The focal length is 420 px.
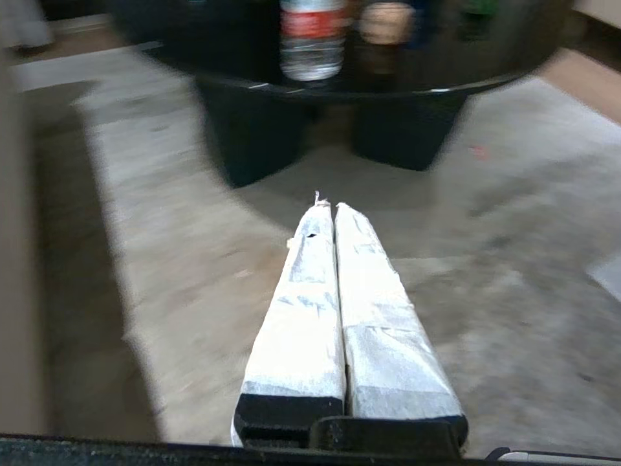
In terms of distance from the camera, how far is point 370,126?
108.4cm

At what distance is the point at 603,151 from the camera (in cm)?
124.9

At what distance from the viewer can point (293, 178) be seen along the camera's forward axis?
110.4cm

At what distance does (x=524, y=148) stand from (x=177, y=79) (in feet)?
3.669

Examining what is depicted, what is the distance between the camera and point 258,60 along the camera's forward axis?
630 mm

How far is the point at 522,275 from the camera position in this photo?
929 mm

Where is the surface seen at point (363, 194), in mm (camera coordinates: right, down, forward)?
(133, -98, 1078)

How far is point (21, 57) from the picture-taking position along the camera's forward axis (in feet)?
4.885

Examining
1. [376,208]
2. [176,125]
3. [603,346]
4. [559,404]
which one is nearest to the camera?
[559,404]

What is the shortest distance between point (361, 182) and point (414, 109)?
223 mm

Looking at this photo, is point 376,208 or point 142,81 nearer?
point 376,208

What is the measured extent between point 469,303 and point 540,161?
22.80 inches

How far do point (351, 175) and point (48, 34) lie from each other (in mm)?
1408

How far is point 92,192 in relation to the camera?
1.033 meters

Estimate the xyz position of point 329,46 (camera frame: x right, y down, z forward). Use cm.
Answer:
(2.5, -24.9, 56.4)

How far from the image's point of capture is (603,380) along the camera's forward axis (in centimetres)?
77.7

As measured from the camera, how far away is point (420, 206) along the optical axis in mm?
1059

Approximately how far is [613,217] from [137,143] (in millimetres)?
1273

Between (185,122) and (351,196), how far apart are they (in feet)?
1.874

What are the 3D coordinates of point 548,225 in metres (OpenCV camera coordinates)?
(0.579, -0.017, 1.036)

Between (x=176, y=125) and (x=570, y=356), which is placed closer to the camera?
(x=570, y=356)

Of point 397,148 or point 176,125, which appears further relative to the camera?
point 176,125

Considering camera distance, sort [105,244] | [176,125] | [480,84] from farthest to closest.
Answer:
[176,125] → [105,244] → [480,84]
